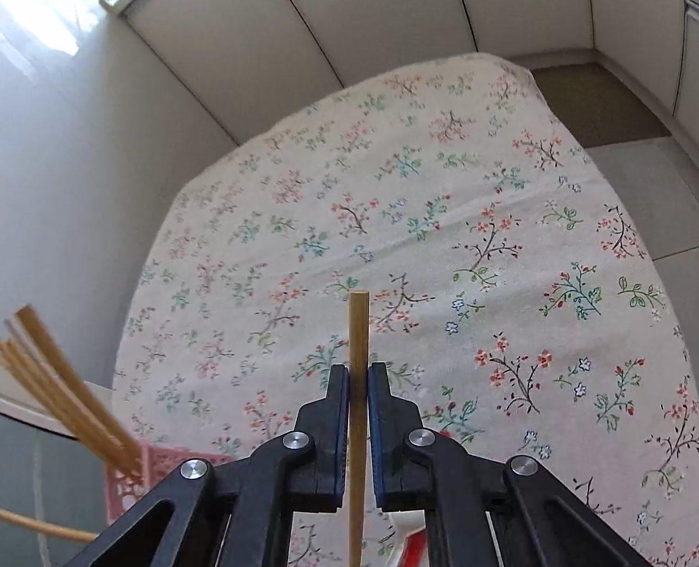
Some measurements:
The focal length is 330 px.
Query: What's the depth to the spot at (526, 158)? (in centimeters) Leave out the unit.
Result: 26.6
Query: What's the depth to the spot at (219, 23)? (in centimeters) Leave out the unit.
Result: 61.6
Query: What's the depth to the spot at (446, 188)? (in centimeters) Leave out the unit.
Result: 29.2
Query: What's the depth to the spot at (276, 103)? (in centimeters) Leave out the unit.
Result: 86.8
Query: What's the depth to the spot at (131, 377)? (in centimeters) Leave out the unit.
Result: 36.0
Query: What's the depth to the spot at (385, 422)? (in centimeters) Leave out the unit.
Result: 8.8
